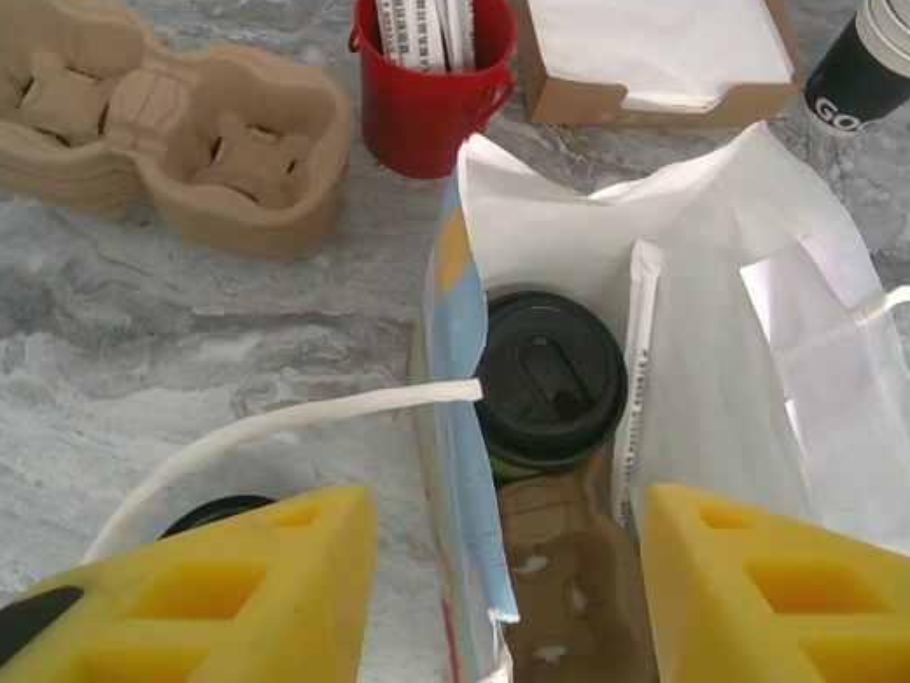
Input: Compute the distance along the gripper's forward axis from the finger tips to the brown cardboard cup carrier at pixel (x=60, y=95). Answer in cm. Use a full sentence.
Output: Moving straight along its axis, the tool tip reaches the level of the brown cardboard cup carrier at pixel (x=60, y=95) after 32.7cm.
Input: Compute the distance along the gripper's forward axis from the finger tips to the black lid at pixel (x=550, y=372). Answer in cm. Use a full sentence.
Output: Moving straight along its axis, the tool tip reaches the level of the black lid at pixel (x=550, y=372) after 20.5cm.
Input: The black lid at pixel (x=550, y=372) - right of the hand or not?
Output: Yes
Input: How far apart sideways are the gripper tips and the brown cardboard cup carrier at pixel (x=60, y=95), and in what direction? Answer in cm. Use a full sentence.
Output: Centering the tool tip on the brown cardboard cup carrier at pixel (x=60, y=95) calls for a sideways translation of 26.0cm left.
